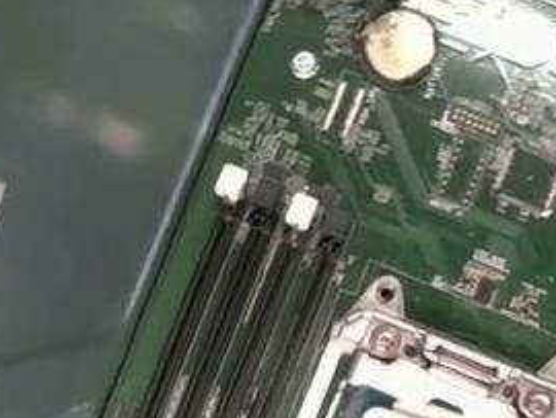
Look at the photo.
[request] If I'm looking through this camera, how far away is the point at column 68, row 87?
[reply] About 149 millimeters.
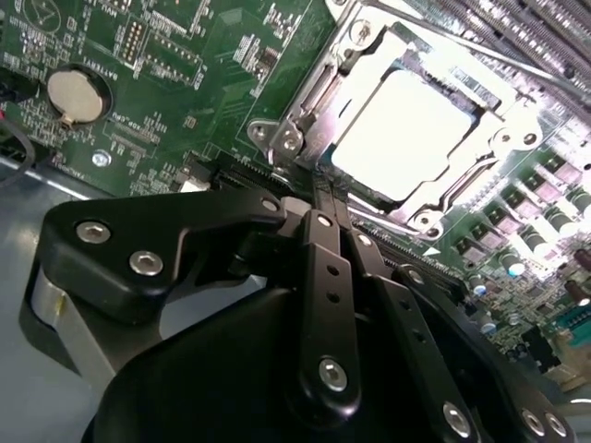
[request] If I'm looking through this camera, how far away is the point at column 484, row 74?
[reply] About 132 millimeters.
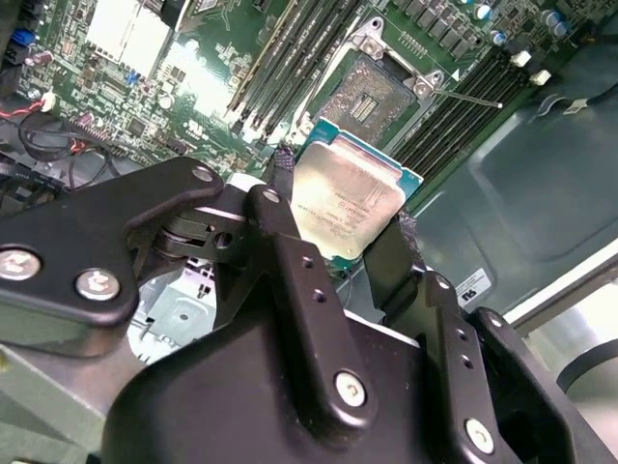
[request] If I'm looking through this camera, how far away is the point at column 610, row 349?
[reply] About 301 millimeters.
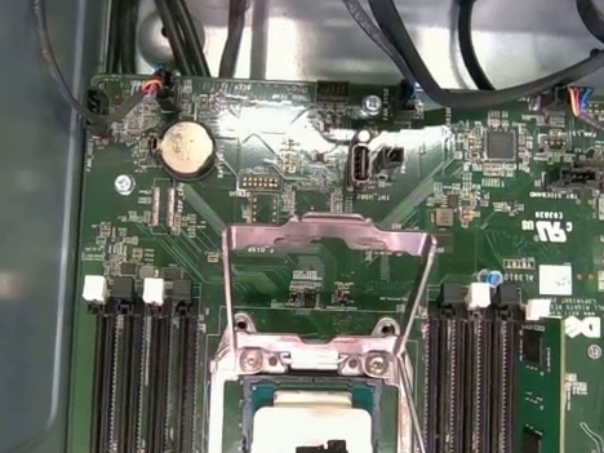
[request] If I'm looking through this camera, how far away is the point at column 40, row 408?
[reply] About 168 millimeters.
